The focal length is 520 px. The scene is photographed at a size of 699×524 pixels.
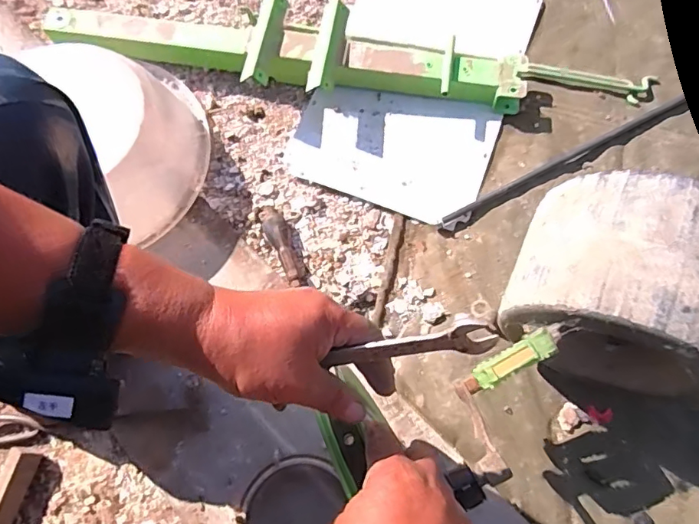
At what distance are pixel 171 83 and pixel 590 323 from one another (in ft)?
2.288

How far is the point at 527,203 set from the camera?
745 mm

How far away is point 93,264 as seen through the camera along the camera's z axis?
274 mm

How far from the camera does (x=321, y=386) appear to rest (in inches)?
12.97

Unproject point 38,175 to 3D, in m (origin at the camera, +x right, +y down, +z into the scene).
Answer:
(-0.199, -0.055, 0.330)

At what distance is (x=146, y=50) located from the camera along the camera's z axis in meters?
0.809

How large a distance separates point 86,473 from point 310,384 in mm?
497

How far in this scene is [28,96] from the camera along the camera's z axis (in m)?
0.327

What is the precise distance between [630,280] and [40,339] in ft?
1.497

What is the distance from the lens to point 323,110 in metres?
0.803

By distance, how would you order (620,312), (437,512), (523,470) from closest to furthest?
1. (437,512)
2. (620,312)
3. (523,470)

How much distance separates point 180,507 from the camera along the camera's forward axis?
64.1 cm

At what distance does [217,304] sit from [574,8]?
0.807 metres

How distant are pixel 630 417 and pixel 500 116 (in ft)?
1.488

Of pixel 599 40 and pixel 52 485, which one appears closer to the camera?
pixel 52 485

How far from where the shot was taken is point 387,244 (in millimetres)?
745

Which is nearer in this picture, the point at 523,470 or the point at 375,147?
the point at 523,470

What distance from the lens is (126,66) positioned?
0.700 m

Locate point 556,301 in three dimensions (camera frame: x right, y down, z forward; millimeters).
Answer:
(197, 38, 494)

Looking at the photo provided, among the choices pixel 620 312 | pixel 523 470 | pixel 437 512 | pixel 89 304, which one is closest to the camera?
pixel 89 304

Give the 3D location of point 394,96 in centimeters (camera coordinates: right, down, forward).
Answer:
(7.0, -25.7, 80.3)

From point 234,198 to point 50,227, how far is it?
508 millimetres

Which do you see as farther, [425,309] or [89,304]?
[425,309]
